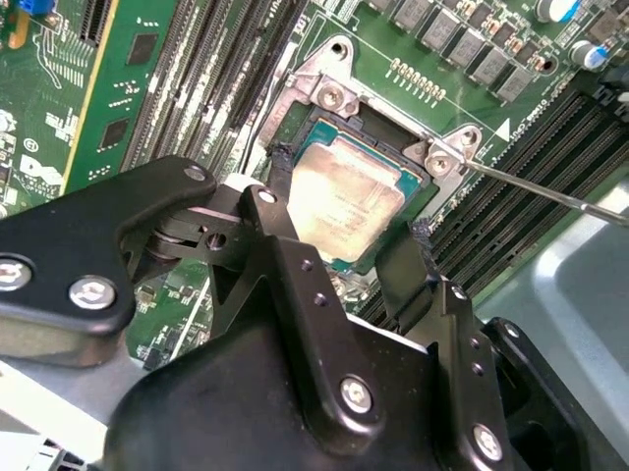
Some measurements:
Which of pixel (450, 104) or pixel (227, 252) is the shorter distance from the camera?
Going with pixel (227, 252).

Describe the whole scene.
A black mechanical gripper reaches over a green circuit board, with its two fingers on either side of a processor in a metal-framed socket. Rows of long memory slots run along both sides of the socket. A thin metal rod extends from the socket frame toward the right edge.

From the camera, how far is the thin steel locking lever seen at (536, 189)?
About 0.109 metres from the camera.

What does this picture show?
It shows a black gripper positioned at a processor on a green computer board.

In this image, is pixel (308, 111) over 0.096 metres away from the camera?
yes

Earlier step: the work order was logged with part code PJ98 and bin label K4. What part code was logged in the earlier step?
PJ98

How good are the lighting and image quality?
The scene is brightly lit, but fine details look a little soft.

